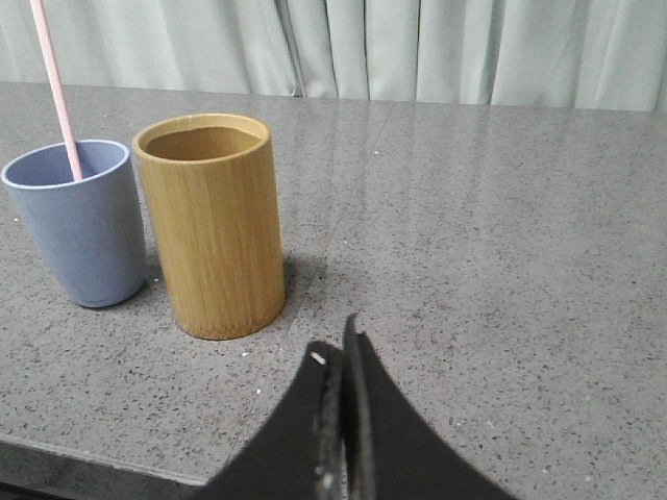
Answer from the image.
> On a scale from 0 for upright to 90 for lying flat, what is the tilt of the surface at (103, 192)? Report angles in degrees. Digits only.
2
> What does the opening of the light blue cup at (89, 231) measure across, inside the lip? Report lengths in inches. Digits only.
3.0
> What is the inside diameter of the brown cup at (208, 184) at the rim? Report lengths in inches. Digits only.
3.0
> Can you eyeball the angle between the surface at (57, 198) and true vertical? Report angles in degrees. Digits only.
3
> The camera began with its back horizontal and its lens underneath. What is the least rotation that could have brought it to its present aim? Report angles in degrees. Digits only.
57
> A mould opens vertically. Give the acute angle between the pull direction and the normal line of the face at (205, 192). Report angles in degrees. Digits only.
89
